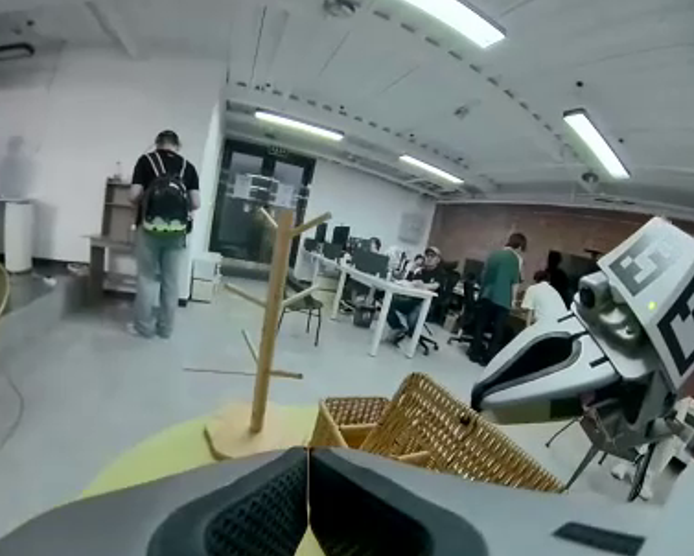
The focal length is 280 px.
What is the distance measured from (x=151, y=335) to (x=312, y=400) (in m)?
1.436

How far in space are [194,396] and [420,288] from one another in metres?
2.403

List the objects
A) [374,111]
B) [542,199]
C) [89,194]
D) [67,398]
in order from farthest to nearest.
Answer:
[542,199] → [374,111] → [89,194] → [67,398]

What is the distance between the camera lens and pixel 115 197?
2.219 metres

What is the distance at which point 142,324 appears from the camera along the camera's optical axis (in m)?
1.835

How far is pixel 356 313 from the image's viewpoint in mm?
3800

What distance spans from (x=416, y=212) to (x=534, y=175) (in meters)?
2.494

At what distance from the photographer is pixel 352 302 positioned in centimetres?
416.0

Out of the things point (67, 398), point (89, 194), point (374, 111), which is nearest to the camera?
point (67, 398)

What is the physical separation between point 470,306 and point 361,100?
3084mm

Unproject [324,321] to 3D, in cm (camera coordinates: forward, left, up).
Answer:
(354.0, 28.0, -55.7)

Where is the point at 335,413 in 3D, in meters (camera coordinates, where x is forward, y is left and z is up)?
(0.401, 0.013, -0.210)

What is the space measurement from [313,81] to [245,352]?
10.242 ft

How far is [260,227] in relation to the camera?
17.296 feet

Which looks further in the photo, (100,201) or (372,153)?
(372,153)

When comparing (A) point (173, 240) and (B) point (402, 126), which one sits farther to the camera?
(B) point (402, 126)

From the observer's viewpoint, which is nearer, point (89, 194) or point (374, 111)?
point (89, 194)

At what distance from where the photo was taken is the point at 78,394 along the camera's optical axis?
3.340 ft

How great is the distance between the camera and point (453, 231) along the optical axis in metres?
5.765

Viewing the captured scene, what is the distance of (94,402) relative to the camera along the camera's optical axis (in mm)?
1034

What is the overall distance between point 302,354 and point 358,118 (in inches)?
133.15

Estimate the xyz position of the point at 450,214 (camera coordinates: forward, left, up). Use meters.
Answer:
(5.895, -2.206, 1.369)

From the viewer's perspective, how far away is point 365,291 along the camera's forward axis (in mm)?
4263
